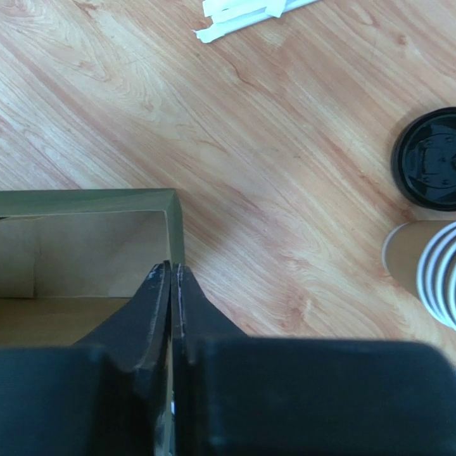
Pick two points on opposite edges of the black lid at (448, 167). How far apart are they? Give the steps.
True size ≈ 9.0 cm
Edges: (448, 107), (448, 210)
Size in pixels = 210 - 107 = 103 px
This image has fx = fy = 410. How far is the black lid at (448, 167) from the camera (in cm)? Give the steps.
Depth = focal length × true size / size in pixels = 410 × 9.0 / 103 = 35.8 cm
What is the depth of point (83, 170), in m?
0.402
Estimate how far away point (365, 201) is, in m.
0.391
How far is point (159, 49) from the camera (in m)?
0.385
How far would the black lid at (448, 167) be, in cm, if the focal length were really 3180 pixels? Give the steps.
Depth = focal length × true size / size in pixels = 3180 × 9.0 / 103 = 277.9 cm
